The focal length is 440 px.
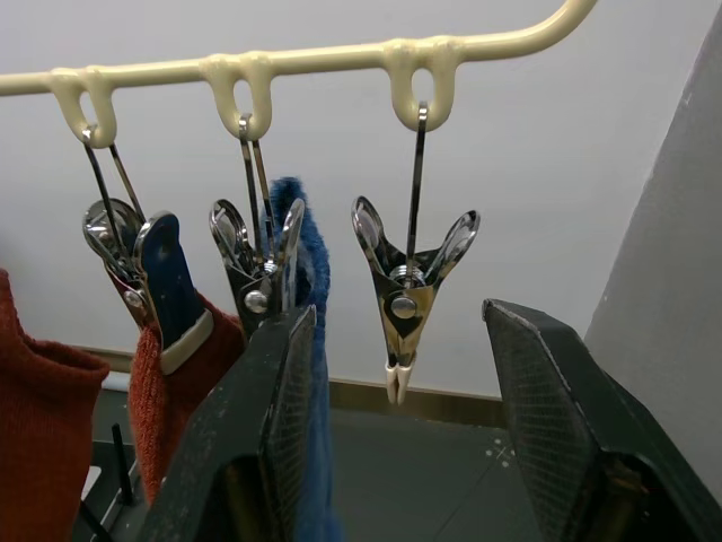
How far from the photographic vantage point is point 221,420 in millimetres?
66

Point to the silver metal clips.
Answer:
[407, 297]

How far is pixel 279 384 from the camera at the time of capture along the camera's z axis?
71mm

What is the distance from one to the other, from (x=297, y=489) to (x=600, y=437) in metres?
0.05

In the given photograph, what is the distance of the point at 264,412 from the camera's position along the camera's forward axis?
6.6 centimetres

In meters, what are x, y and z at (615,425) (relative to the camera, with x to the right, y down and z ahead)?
(0.037, 0.023, 0.063)

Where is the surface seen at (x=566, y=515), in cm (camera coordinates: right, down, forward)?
(3.2, 3.9, 6.8)

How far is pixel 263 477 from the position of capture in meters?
0.06

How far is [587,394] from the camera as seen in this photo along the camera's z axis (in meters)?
0.07

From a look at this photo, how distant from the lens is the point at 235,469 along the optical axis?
6.0 cm

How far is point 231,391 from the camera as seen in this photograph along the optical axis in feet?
0.23

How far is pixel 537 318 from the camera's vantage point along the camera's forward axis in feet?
0.28
